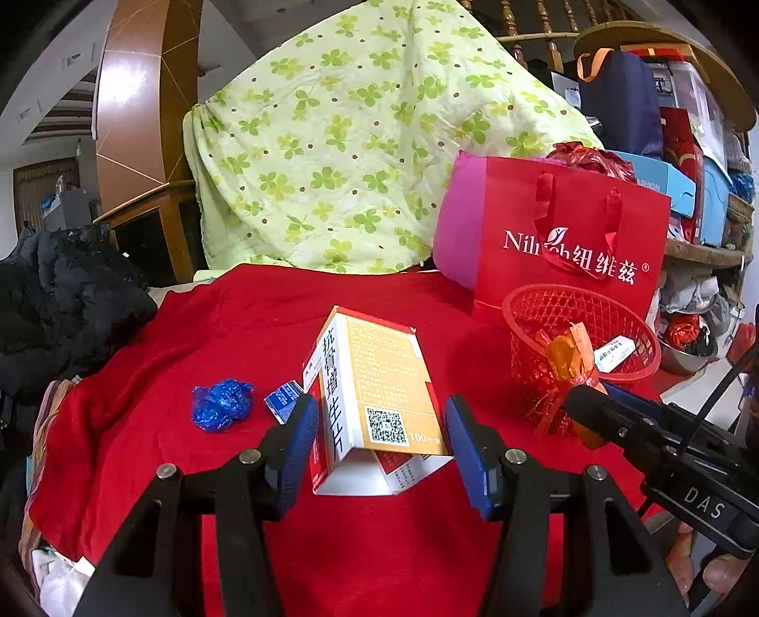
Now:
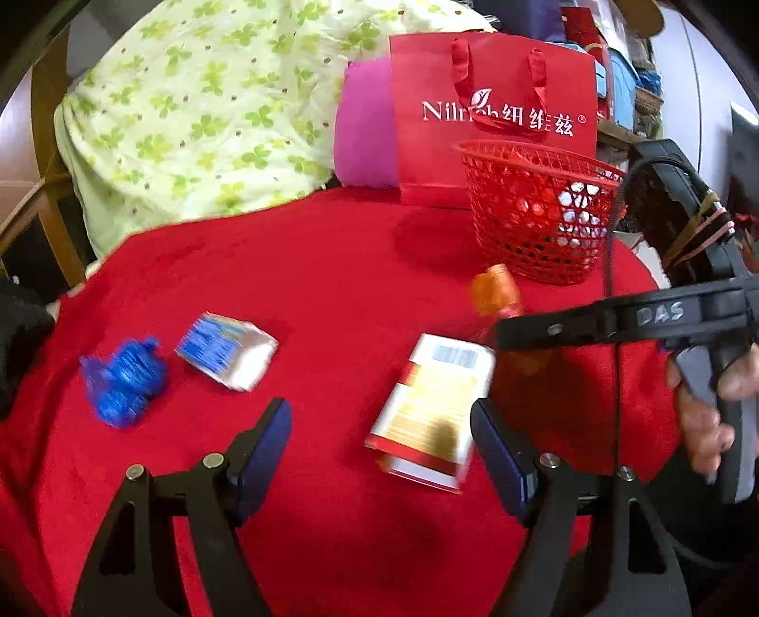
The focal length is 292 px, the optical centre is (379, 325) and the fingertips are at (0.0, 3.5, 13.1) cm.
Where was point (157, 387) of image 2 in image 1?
[242, 415]
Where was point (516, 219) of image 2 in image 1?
[534, 381]
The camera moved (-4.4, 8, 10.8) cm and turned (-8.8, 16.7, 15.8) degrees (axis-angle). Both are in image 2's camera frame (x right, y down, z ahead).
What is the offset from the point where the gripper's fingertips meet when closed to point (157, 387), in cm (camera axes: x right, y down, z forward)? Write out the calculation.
In image 1: (242, 415)
Lens distortion: too large to triangulate
Estimated depth ~ 22.8 cm
Right of the camera ~ -22.5 cm
Down from the camera ~ 6.3 cm
From the fingertips = (right, down, depth) - fingertips = (-22.5, 6.3, 22.8) - (0.0, 3.5, 13.1) = (-22.5, 2.8, 9.7) cm
Is that point where the fingertips would close? no
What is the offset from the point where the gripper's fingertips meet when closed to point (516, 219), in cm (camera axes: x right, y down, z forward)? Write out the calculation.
In image 1: (534, 381)
Lens distortion: too large to triangulate
Estimated depth ~ 25.0 cm
Right of the camera ~ 13.5 cm
Down from the camera ~ -10.5 cm
From the fingertips = (right, down, depth) - fingertips = (13.5, -10.5, 25.0) - (0.0, 3.5, 13.1) = (13.5, -14.0, 11.9) cm
Is that point where the fingertips would close? no
